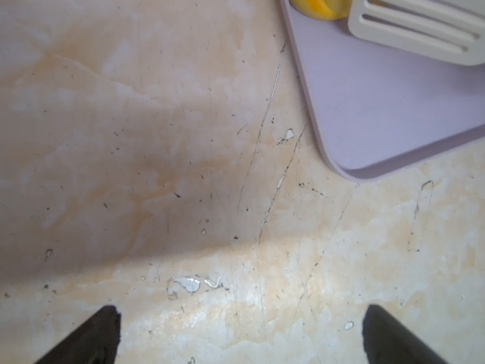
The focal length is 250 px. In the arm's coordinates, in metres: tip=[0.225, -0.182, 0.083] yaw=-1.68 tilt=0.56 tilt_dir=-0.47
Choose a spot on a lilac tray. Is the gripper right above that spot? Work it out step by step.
Lilac tray: at (398, 106)
Going straight down, the gripper lands at: (213, 265)
Error right in the image ~ 0.145 m
Error up in the image ~ 0.109 m
Image right, in the arm's axes = (cos(yaw), sin(yaw)) = (cos(-1.68), sin(-1.68)) = (-0.109, -0.994)
Image up, in the arm's axes = (-sin(yaw), cos(yaw)) = (0.994, -0.109)
Move = error right * image right + error up * image up = 0.145 * (-0.109, -0.994) + 0.109 * (0.994, -0.109) = (0.093, -0.156) m
Goal = tip + move = (0.225, -0.182) + (0.093, -0.156) = (0.318, -0.338) m
Length of the move = sqrt(0.093**2 + (-0.156)**2) = 0.182 m
Lined up (within 0.02 m)? 0.182 >= 0.02, so no
